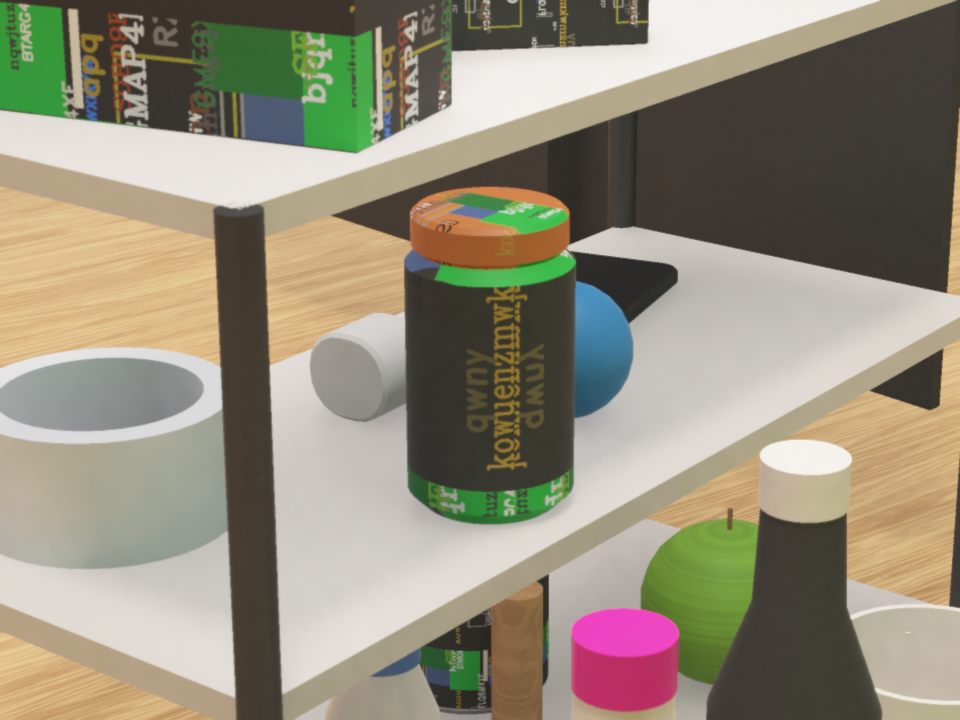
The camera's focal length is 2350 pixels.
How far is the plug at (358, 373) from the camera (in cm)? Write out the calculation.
Actual size ≈ 4.1 cm
Edges: (358, 320), (358, 420)
Size in pixels = 420 - 320 = 100 px
Depth = focal length · actual size / size in pixels = 2350 · 4.1 / 100 = 96.3 cm
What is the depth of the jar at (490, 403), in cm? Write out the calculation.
Actual size ≈ 12.4 cm
Edges: (490, 187), (490, 524)
Size in pixels = 524 - 187 = 337 px
Depth = focal length · actual size / size in pixels = 2350 · 12.4 / 337 = 86.5 cm
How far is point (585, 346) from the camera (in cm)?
93.2
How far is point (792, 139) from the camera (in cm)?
123.9
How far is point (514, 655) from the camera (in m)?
1.020
